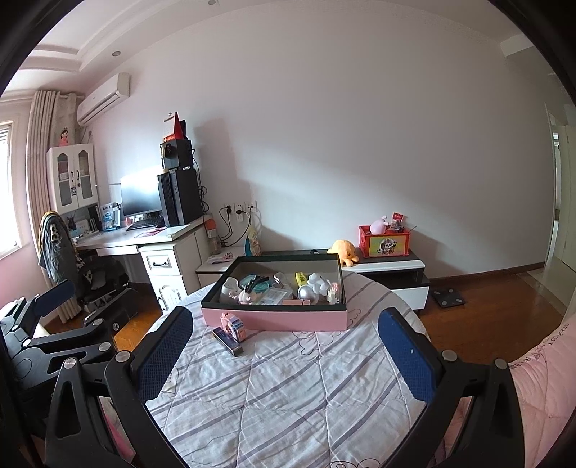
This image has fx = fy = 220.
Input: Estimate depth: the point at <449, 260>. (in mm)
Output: The depth is 1503 mm.
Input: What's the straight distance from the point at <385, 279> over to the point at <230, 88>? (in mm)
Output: I'd say 1729 mm.
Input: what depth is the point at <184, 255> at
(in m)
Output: I'd estimate 1.27 m.
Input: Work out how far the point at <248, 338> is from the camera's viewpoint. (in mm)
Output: The point at <248, 338> sits about 380 mm away.
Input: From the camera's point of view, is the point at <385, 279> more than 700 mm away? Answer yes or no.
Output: yes
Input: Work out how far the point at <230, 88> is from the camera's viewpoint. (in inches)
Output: The depth is 52 in.
